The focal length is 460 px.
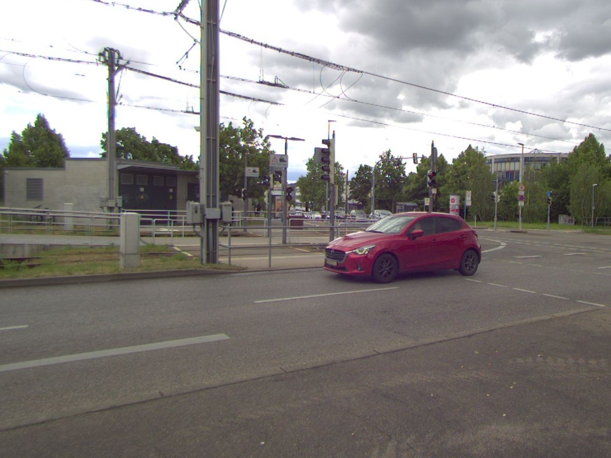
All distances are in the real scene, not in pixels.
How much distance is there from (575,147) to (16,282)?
72.5 metres

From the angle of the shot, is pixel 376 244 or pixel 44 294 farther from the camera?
pixel 376 244

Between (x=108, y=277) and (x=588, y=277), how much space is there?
33.8ft

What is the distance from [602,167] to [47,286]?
69.9m

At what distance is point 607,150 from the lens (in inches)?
2401

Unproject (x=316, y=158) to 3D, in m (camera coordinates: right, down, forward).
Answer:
(0.39, -2.23, 14.99)

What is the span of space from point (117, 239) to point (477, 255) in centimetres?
838

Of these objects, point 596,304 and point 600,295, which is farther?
point 600,295

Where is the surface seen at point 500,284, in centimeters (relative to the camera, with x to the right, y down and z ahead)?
(389, 107, 881)

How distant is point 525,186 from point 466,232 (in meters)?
49.1

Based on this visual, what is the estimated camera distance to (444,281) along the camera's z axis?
30.5ft

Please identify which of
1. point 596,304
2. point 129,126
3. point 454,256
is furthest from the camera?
point 129,126

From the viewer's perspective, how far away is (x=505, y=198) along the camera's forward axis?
69.4 m

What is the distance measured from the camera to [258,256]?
13.2m

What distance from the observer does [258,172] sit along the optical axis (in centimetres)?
3136

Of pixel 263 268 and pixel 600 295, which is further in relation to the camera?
pixel 263 268

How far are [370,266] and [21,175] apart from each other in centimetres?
2815

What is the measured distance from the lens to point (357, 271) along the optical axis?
1060cm

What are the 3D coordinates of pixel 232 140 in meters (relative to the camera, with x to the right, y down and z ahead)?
(-4.85, -5.79, 31.42)

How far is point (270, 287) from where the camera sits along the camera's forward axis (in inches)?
337

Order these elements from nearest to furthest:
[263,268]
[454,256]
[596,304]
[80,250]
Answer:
[596,304] < [454,256] < [263,268] < [80,250]

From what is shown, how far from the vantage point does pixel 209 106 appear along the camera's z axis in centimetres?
1138

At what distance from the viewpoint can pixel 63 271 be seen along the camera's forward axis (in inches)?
373
